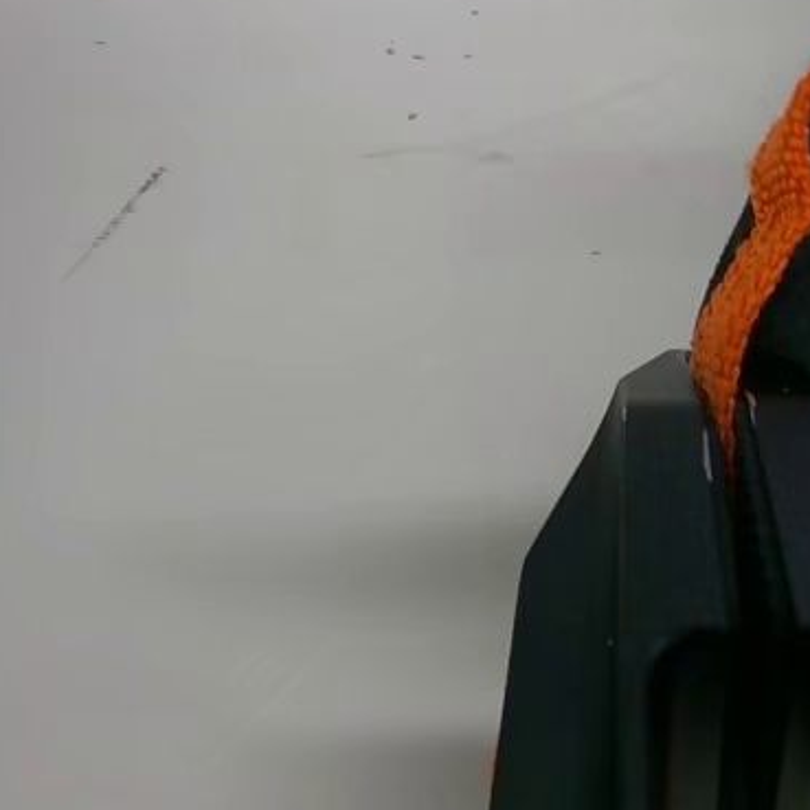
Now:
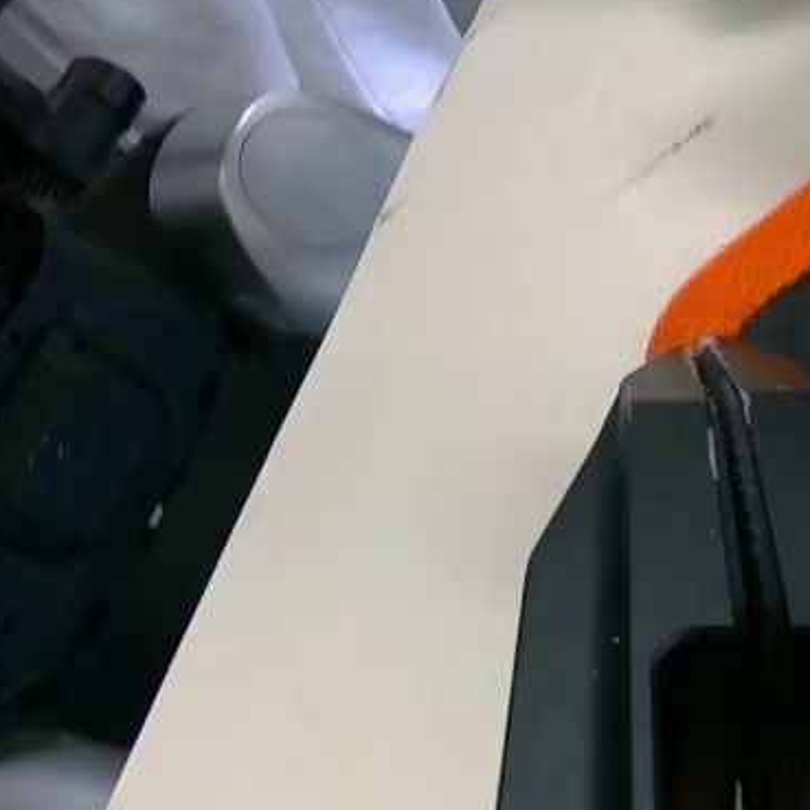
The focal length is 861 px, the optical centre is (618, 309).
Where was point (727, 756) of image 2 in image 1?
on the gripper
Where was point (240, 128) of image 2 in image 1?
out of view
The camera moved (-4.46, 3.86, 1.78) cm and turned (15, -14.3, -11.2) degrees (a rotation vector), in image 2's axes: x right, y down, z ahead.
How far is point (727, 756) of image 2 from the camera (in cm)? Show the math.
Same point in image 1: it moves with the camera, so can't triangulate
Depth by eye ≈ 6.1 cm
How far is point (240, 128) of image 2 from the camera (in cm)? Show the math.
Same point in image 1: out of view, so can't triangulate
Depth by eye ≈ 29.8 cm
